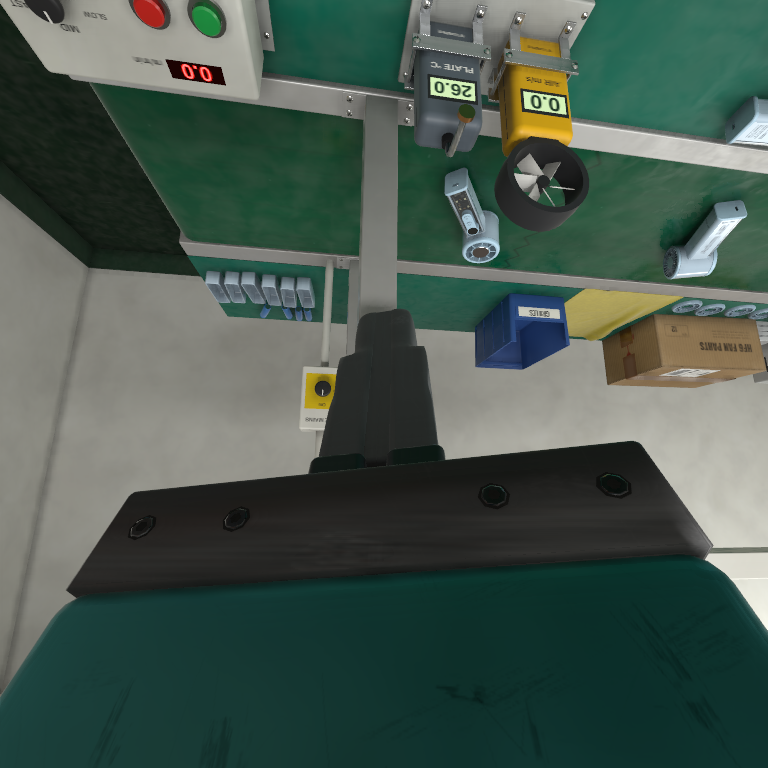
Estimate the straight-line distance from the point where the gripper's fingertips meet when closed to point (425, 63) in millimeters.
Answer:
346

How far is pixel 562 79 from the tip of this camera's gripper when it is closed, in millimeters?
394

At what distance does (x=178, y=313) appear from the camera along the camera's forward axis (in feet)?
6.901

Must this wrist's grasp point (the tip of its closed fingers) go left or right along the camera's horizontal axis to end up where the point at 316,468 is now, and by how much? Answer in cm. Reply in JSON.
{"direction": "left", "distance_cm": 1.7}

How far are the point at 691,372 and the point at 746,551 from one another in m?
0.652

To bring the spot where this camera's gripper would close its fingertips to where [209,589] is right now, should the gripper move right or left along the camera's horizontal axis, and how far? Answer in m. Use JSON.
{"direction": "left", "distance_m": 0.028}

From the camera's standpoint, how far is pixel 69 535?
1803mm

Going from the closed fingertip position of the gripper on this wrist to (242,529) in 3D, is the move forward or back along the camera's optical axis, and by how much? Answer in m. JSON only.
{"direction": "back", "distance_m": 0.089}

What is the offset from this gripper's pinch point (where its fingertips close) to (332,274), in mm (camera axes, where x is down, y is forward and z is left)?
(-209, 632, 108)

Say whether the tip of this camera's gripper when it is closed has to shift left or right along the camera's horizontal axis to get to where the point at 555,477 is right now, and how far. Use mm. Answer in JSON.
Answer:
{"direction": "right", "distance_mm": 25}

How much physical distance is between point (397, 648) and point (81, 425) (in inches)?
95.07

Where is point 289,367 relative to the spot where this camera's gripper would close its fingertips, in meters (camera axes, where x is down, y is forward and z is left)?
(-0.075, 1.970, 0.528)

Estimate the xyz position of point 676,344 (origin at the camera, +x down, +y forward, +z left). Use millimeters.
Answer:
(-105, 1013, -777)

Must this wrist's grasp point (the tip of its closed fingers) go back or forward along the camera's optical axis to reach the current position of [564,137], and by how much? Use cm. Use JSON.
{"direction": "forward", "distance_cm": 20.7}

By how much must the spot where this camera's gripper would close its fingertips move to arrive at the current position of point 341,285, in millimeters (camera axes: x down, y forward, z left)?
(-215, 745, 103)

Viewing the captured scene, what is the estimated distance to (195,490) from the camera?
0.072 metres

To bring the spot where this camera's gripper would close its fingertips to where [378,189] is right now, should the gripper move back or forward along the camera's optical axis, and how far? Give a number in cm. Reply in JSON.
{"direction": "forward", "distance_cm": 26.1}

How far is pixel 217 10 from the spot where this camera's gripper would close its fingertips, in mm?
362

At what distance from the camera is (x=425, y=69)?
0.351m

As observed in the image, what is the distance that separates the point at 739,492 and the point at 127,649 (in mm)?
3242
